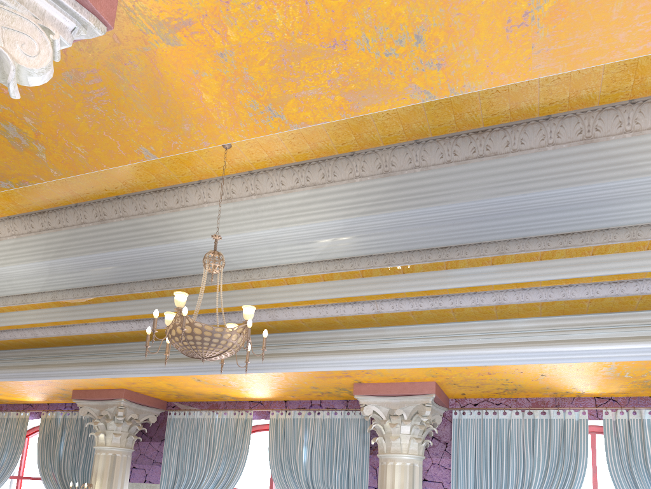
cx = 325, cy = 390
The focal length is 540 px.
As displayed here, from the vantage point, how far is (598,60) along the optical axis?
1.83 metres

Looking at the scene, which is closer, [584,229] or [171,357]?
[584,229]

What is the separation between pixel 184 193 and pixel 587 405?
18.0ft

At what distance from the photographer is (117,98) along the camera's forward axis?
2145 mm

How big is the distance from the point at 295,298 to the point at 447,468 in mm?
3193

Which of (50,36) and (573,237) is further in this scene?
(573,237)

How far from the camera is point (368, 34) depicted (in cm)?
178

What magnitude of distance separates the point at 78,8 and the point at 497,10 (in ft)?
4.07

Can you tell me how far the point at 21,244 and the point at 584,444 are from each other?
24.5ft

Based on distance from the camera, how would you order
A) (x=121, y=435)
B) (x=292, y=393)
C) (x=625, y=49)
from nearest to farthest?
(x=625, y=49), (x=292, y=393), (x=121, y=435)

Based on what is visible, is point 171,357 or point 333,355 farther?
point 171,357

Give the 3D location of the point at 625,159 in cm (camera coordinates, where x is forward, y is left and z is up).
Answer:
(439, -242, 187)

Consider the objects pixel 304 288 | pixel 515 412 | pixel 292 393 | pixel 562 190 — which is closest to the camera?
pixel 562 190

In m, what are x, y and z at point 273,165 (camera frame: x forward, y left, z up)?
(5.36, 0.51, 2.22)

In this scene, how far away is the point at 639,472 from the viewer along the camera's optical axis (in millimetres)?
6481

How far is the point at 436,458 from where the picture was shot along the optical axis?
751 cm

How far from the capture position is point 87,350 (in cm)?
815

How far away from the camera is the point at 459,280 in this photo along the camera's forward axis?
5.41m

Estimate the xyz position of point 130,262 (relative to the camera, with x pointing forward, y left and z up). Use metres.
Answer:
(6.61, 2.37, 1.56)

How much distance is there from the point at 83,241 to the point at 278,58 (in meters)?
5.35

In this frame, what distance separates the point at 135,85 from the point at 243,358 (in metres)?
4.78

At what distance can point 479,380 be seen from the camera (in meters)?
6.44

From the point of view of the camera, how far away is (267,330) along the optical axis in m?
6.85
